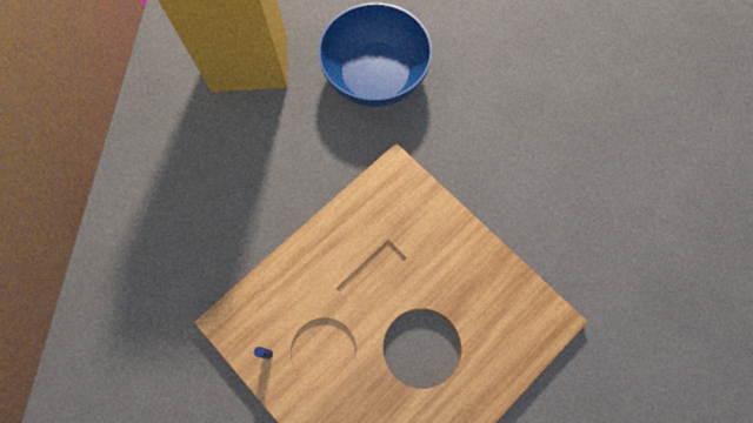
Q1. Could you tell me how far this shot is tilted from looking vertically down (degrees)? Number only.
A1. 18

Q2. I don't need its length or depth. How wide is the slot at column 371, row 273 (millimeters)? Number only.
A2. 19

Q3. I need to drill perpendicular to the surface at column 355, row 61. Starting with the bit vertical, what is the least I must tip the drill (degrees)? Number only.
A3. 0

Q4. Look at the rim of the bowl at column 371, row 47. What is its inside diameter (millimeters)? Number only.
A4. 81

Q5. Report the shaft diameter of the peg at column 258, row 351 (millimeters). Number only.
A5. 6

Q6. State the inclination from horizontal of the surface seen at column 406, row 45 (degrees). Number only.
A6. 45

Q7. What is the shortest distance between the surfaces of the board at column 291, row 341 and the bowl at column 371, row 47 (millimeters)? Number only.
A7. 28

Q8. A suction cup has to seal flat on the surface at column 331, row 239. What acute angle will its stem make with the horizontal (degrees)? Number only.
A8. 90

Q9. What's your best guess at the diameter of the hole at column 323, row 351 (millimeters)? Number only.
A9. 44

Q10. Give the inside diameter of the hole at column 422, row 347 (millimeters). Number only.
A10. 52

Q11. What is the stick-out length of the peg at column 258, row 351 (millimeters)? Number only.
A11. 29

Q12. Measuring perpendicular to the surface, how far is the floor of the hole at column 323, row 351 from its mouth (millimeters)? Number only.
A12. 3

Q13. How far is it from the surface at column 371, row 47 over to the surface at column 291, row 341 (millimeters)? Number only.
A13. 235

